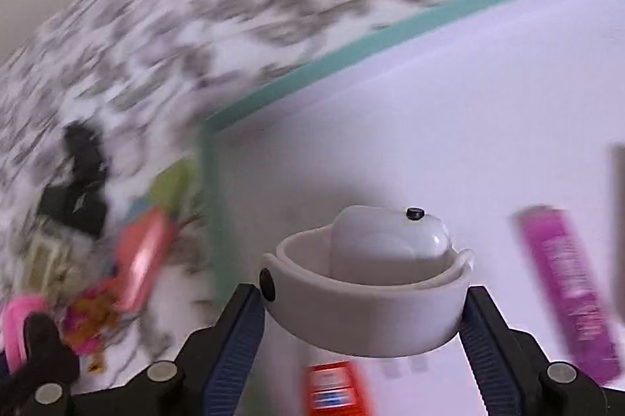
Question: A curtain is raised over the photo from its bottom edge. Which of the grey watch at (370, 295) or the red-orange glue bottle at (340, 408) gets covered first?
Answer: The red-orange glue bottle.

Question: To widen the gap between the magenta tube at (572, 282) and the red-orange glue bottle at (340, 408), which way in the picture should the magenta tube at (572, 282) be slid, right or left?
Answer: Right.

Question: Which way should the camera turn, right or left, for the magenta tube at (572, 282) to leave the frame before whatever is at the centre of the current view does?
Answer: Left.

Question: Suppose the image is cut in two down the middle and only the left piece is saved. Is the part of the white tray at (482, 93) in the saved piece?
Answer: No.

